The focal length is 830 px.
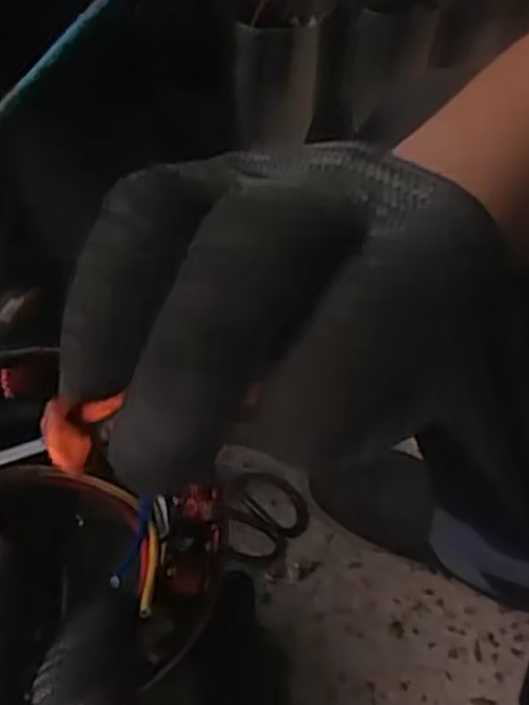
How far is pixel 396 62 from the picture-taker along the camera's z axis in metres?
0.938

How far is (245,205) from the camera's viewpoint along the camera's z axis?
0.168 meters

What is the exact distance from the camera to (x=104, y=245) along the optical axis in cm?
18.3

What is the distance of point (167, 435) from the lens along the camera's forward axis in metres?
0.166

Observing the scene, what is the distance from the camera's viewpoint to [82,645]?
0.208 m

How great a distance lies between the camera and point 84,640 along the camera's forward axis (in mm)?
210

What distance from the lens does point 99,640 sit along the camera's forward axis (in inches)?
8.41

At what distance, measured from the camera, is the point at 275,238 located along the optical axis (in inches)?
6.60

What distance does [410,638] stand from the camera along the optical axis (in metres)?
0.804
